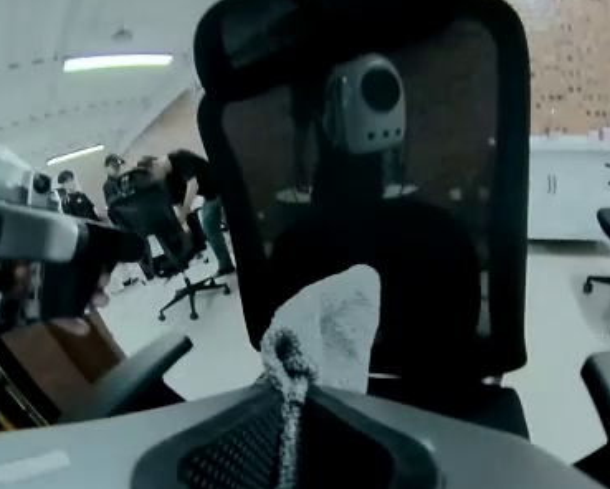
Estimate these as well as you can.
the backrest @ (428, 151) z distance from camera: 275 millimeters
point (443, 45) z distance from camera: 227 millimeters
point (184, 197) z distance from camera: 1843 millimeters
point (386, 199) z distance from camera: 312 millimeters
